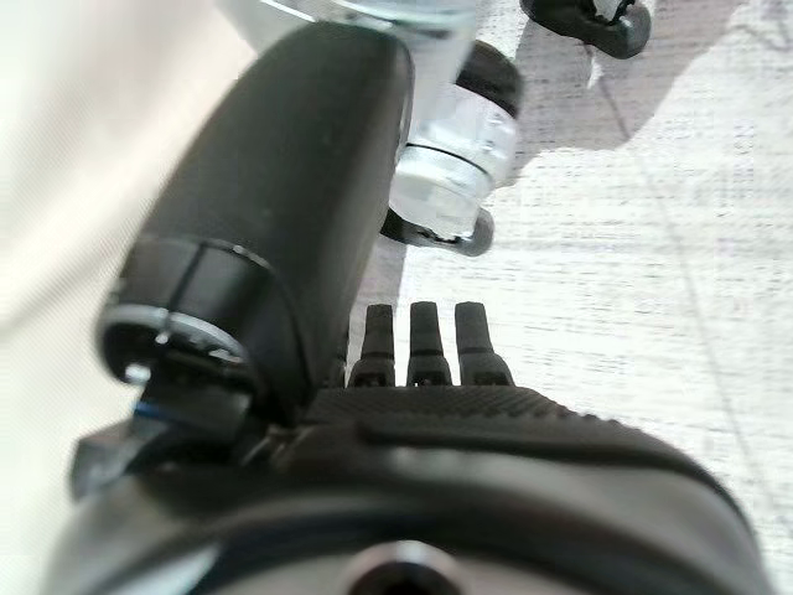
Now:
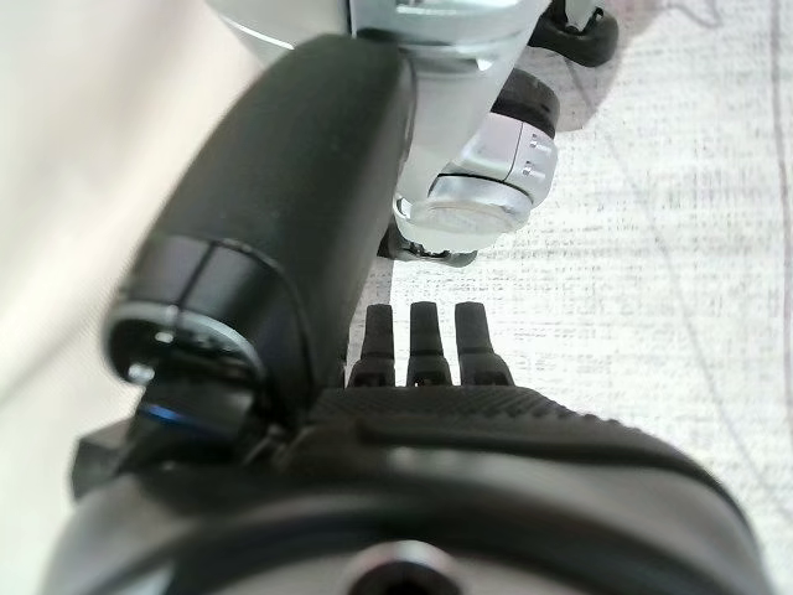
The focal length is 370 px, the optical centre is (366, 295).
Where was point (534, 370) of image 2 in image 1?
[542, 364]
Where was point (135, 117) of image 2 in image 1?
[159, 77]
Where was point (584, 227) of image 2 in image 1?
[604, 221]
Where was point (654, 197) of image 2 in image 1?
[681, 193]
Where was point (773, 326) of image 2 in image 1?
out of view
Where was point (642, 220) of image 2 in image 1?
[667, 216]
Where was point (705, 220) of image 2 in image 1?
[734, 220]
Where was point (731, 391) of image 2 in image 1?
[751, 401]
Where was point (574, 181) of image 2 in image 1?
[597, 173]
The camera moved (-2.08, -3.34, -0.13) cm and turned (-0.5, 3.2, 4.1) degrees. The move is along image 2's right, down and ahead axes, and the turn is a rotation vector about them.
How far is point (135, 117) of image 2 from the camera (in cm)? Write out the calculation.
Match in image 1: (159, 77)
Lens distortion: small
With the camera's turn undone = (159, 77) rotated by (0.5, -3.2, -4.1) degrees = (114, 82)
Shift in y = 82 − 117 = -35 px
Pixels from centre = 82 − 295 = -213 px
Depth = (focal length × move down − pixels from centre × move ahead) / shift = (370 × (-3.34) − (-213) × (-0.13)) / (-35) = (-1235.8 − 27.69) / (-35) = -1263.49 / (-35) = 36.1 cm
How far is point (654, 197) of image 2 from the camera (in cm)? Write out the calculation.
Match in image 1: (681, 193)
Lens distortion: small
With the camera's turn undone = (681, 193) rotated by (0.5, -3.2, -4.1) degrees = (640, 173)
Shift in y = 173 − 197 = -24 px
Pixels from centre = 173 − 295 = -122 px
Depth = (focal length × move down − pixels from centre × move ahead) / shift = (370 × (-3.34) − (-122) × (-0.13)) / (-24) = (-1235.8 − 15.86) / (-24) = -1251.66 / (-24) = 52.2 cm
